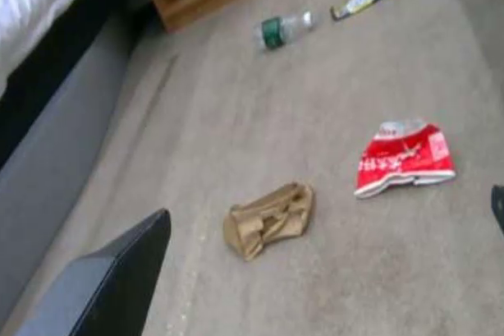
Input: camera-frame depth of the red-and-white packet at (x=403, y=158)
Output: Roughly 694 millimetres.
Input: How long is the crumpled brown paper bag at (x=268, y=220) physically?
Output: Roughly 180 millimetres.
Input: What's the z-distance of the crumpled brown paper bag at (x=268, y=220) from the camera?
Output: Roughly 728 millimetres.
